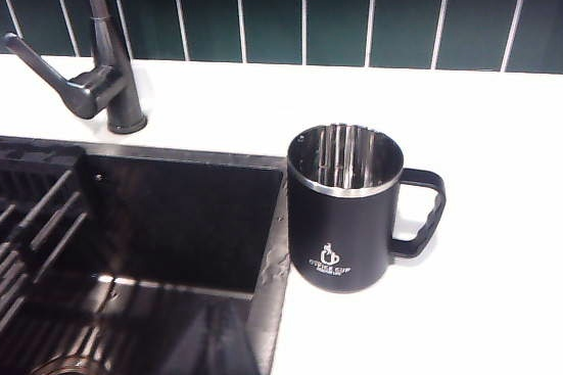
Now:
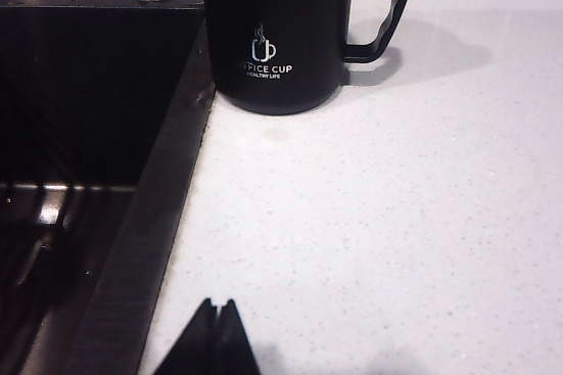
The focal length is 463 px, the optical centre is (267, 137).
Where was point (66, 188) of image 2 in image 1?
[158, 286]
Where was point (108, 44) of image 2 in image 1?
[205, 188]
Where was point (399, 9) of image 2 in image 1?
[433, 226]
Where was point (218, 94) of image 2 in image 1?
[292, 267]
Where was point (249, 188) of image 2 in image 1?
[316, 367]
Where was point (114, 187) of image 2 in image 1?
[197, 289]
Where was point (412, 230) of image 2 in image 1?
out of view
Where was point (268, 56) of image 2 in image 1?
[333, 262]
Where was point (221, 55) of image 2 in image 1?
[298, 249]
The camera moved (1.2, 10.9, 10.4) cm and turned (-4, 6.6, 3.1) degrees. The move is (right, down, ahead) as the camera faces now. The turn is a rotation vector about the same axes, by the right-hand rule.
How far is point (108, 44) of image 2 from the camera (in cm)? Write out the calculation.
In image 1: (205, 188)
Lens distortion: small
Without the rotation = (205, 188) rotated by (4, -6.6, -3.1) degrees = (152, 161)
Parallax in y = 161 - 44 = 117 px
Pixels from centre = 161 - 137 = 24 px
Depth = (focal length * move down - pixels from centre * move ahead) / parallax = (463 * 10.9 - 24 * 10.4) / 117 = (5046.7 - 249.6) / 117 = 4797.1 / 117 = 41.0 cm
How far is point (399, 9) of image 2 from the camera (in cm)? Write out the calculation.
In image 1: (433, 226)
Lens distortion: small
Without the rotation = (433, 226) rotated by (4, -6.6, -3.1) degrees = (377, 183)
Parallax in y = 183 - 9 = 174 px
Pixels from centre = 183 - 137 = 46 px
Depth = (focal length * move down - pixels from centre * move ahead) / parallax = (463 * 10.9 - 46 * 10.4) / 174 = (5046.7 - 478.4) / 174 = 4568.3 / 174 = 26.3 cm
